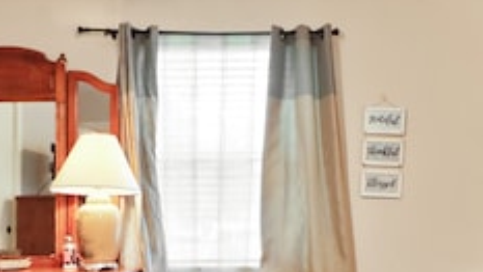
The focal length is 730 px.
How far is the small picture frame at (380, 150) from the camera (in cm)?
410.9
